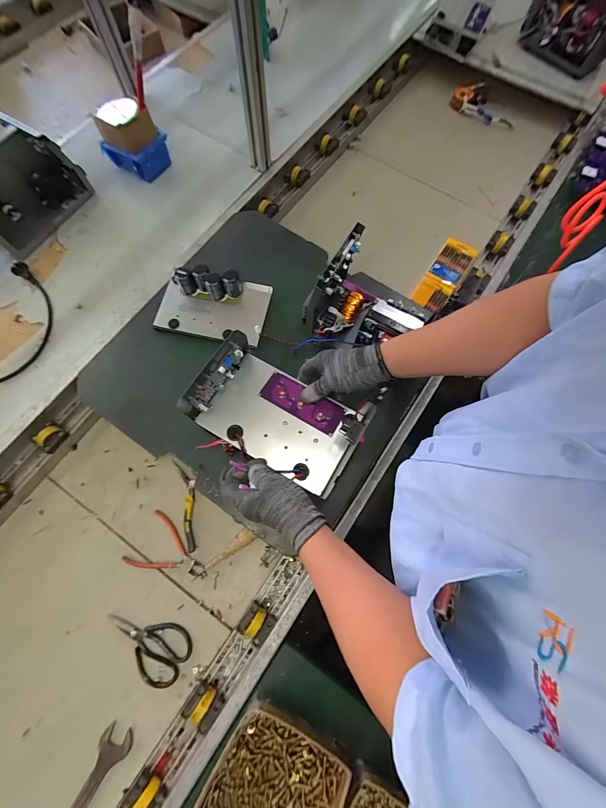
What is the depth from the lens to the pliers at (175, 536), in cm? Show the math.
Edges: (122, 557), (204, 575)
Actual size parallel to the image plane ≈ 16.5 cm
Apparent size = √((204 - 122)² + (575 - 557)²) = 84 px
Focal length ≈ 330 px
Depth = focal length · actual size / apparent size = 330 · 16.5 / 84 = 64.8 cm
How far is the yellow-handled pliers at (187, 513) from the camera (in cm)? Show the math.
Edges: (177, 462), (190, 554)
Actual size parallel to the image plane ≈ 18.8 cm
Apparent size = √((190 - 177)² + (554 - 462)²) = 93 px
Depth = focal length · actual size / apparent size = 330 · 18.8 / 93 = 66.7 cm
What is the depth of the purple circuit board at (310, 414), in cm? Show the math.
Edges: (266, 382), (339, 424)
Actual size parallel to the image plane ≈ 13.7 cm
Apparent size = √((339 - 266)² + (424 - 382)²) = 84 px
Depth = focal length · actual size / apparent size = 330 · 13.7 / 84 = 53.8 cm
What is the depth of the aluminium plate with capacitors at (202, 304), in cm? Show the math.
Edges: (162, 298), (265, 319)
Actual size parallel to the image plane ≈ 22.3 cm
Apparent size = √((265 - 162)² + (319 - 298)²) = 105 px
Depth = focal length · actual size / apparent size = 330 · 22.3 / 105 = 70.1 cm
